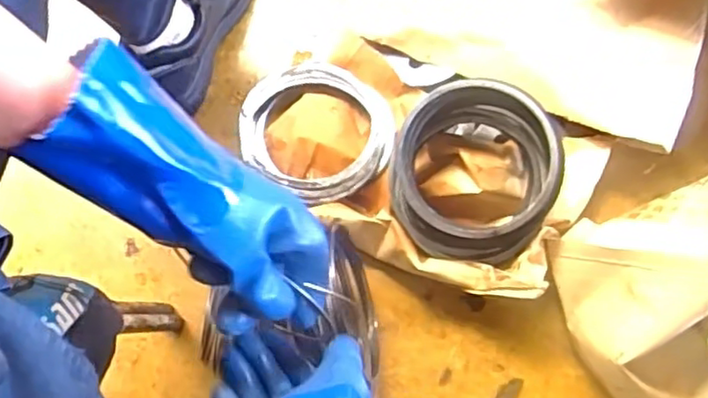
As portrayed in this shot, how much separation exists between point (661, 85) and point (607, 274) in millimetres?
227

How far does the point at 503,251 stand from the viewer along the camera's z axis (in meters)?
0.690

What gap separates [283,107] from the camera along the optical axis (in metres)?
0.793

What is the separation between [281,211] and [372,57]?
0.416m

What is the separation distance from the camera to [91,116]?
354 mm

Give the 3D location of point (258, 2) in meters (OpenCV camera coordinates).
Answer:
(-0.126, -0.259, 0.856)

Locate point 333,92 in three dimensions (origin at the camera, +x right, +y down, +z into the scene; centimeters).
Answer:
(-2.6, -13.1, 80.7)

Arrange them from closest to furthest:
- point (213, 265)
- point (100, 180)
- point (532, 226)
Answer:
point (100, 180), point (213, 265), point (532, 226)

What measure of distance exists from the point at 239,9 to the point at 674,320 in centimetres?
61.2

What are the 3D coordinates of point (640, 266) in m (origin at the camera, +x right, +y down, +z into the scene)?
(0.277, 0.065, 0.630)

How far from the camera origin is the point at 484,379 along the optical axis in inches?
28.88

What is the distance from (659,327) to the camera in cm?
61.7

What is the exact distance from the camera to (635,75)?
73.2 cm

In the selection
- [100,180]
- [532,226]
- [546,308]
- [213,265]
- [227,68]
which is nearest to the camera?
[100,180]

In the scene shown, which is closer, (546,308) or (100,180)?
(100,180)

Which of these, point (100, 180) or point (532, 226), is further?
point (532, 226)

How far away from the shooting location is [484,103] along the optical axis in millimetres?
705

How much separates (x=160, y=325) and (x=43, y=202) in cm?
20.1

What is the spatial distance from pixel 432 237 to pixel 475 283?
0.068m

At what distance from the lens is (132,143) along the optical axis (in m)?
0.371

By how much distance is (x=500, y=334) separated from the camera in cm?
74.1

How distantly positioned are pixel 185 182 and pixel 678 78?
0.581 meters

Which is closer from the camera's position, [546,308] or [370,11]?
[546,308]
